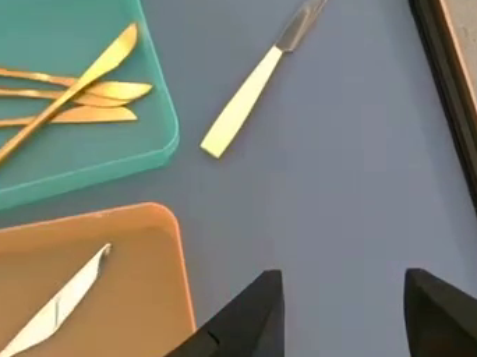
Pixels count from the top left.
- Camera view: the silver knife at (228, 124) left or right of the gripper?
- Left
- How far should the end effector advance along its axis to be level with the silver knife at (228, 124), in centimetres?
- 28.9 centimetres
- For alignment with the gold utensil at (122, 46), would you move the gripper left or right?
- Left
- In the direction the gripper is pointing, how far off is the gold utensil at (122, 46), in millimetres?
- 304 millimetres
